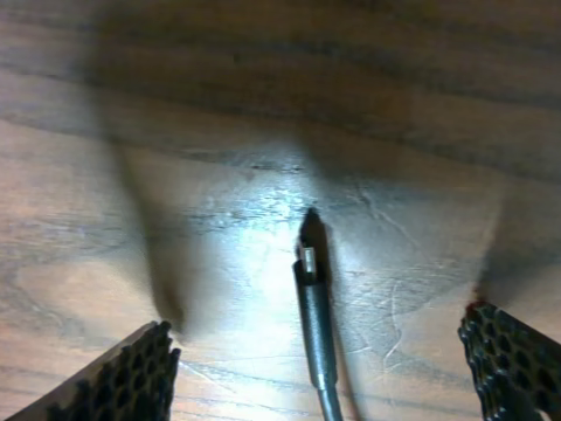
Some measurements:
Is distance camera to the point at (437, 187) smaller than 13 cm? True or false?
True.
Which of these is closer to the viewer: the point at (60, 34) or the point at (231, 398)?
The point at (60, 34).
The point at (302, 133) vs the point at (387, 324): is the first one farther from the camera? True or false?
False.
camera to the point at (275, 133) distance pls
About 6.8 cm.
